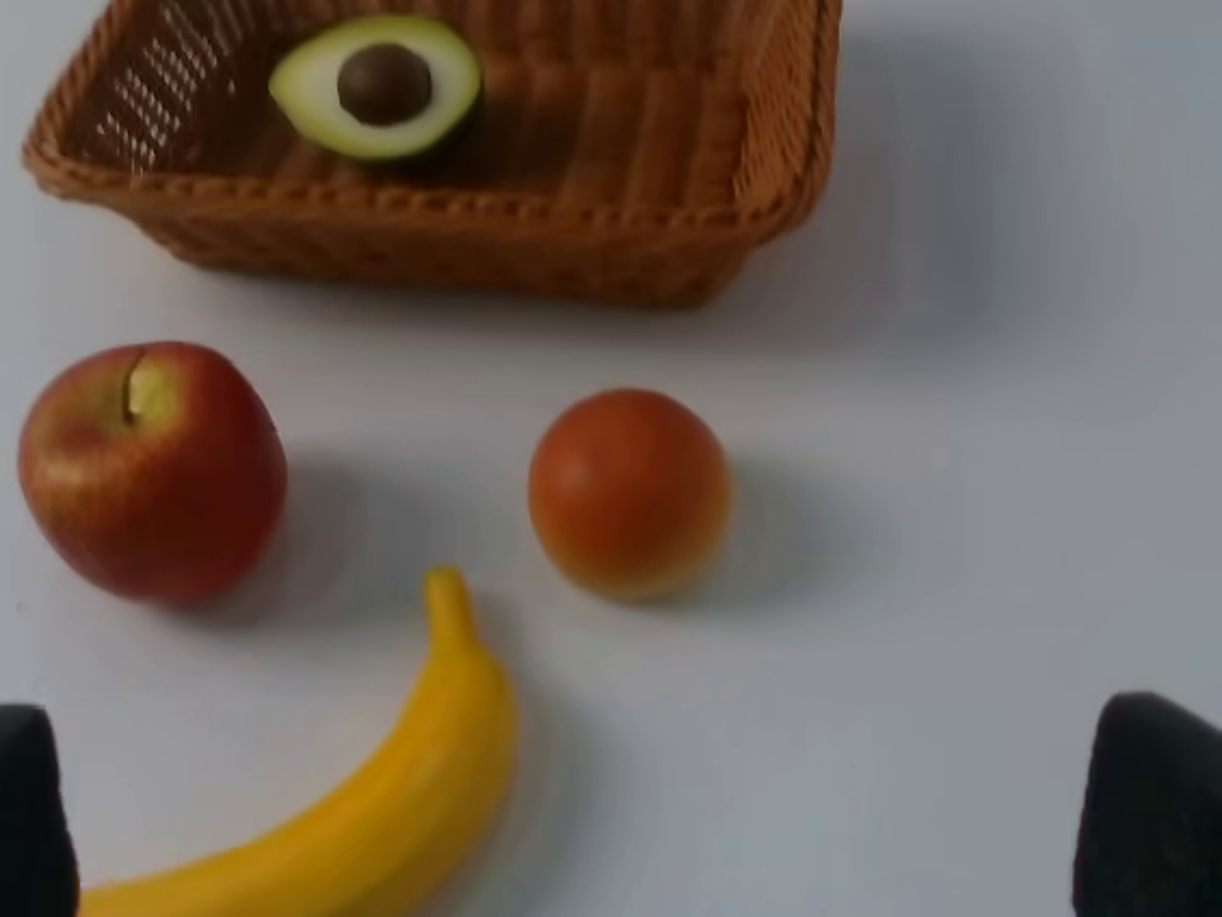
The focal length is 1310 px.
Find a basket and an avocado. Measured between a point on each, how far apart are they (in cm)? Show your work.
Basket: pixel (701, 137), depth ≈ 56.7 cm
Avocado: pixel (379, 89), depth ≈ 53.9 cm
Gap across the image ≈ 13.6 cm
Depth gap = 56.7 - 53.9 = 2.8 cm
Distance = √(gap across the image² + depth gap²) = √(13.6² + 2.8²) = 13.9 cm
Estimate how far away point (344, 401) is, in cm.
49.3
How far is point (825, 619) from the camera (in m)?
0.422
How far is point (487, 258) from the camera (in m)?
0.488
